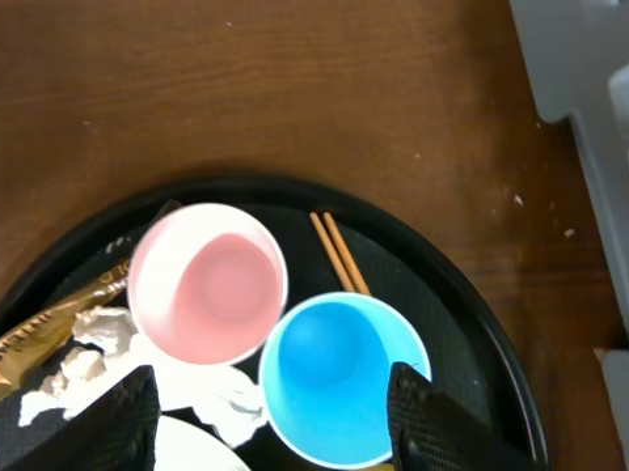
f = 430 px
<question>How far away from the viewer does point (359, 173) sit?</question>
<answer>Approximately 30.1 centimeters.</answer>
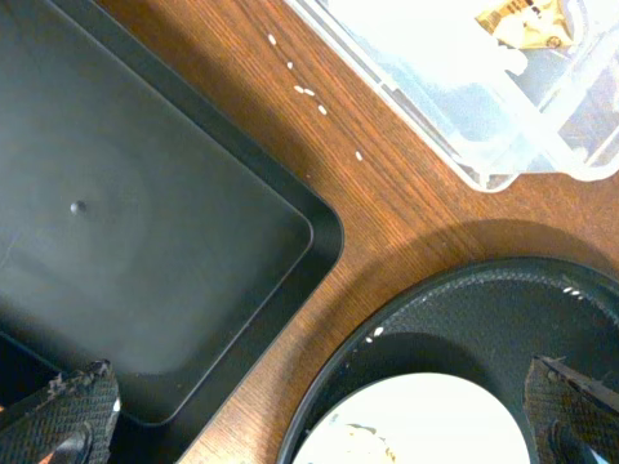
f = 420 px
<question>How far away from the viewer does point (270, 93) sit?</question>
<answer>Approximately 27.4 centimeters.</answer>
